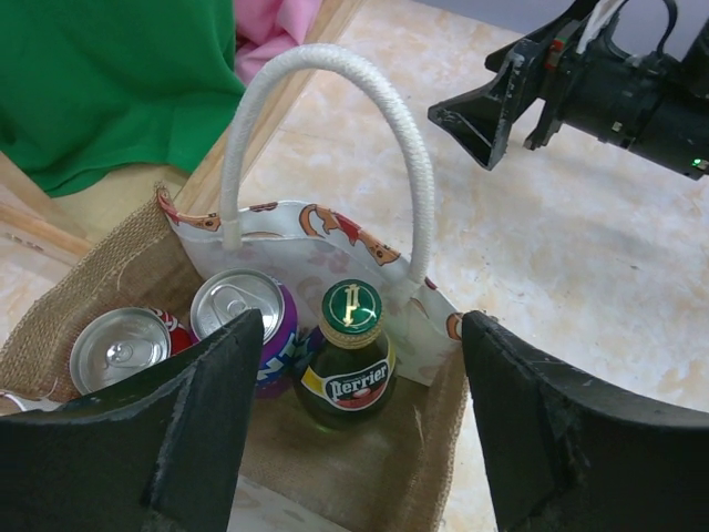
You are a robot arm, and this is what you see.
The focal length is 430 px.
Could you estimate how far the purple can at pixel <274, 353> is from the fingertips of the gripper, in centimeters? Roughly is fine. 12 cm
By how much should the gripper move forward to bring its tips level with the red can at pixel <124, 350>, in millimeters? 33 mm
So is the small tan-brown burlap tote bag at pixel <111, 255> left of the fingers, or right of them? Left
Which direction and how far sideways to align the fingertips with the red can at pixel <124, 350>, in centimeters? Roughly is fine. Left: 13 cm
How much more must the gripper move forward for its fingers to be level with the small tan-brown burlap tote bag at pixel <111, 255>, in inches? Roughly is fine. 3 in
